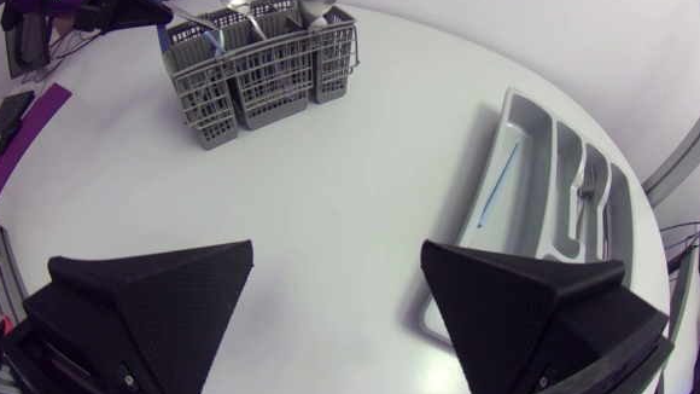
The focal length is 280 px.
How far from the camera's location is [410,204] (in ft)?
0.955

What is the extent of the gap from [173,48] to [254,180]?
0.187 metres

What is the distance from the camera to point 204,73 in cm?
21.9

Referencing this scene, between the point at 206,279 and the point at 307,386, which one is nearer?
the point at 206,279

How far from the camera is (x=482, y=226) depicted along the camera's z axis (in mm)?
281

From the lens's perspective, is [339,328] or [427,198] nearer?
[339,328]

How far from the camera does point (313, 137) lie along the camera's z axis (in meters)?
0.329

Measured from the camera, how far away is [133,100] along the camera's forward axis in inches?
13.65

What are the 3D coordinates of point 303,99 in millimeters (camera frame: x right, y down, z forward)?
(-59, -124, 333)

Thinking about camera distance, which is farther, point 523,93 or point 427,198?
point 523,93

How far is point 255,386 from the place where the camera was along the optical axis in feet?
0.608

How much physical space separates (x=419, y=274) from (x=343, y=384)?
12.5cm

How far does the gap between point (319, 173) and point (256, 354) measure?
0.652ft

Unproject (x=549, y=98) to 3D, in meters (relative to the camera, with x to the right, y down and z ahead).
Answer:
(0.439, -0.203, 0.453)

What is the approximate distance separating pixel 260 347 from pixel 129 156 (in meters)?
0.306

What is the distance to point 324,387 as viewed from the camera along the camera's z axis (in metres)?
0.192

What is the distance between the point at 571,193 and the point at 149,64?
2.563 feet

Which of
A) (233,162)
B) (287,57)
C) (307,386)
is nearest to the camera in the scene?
(307,386)

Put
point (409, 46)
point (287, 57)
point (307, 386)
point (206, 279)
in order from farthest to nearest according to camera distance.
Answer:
point (409, 46), point (287, 57), point (307, 386), point (206, 279)

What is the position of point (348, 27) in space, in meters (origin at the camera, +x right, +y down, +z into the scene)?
(-0.001, -0.195, 0.273)

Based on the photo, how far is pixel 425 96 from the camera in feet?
1.282

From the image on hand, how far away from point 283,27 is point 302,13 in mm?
93

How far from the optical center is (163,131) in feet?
1.036
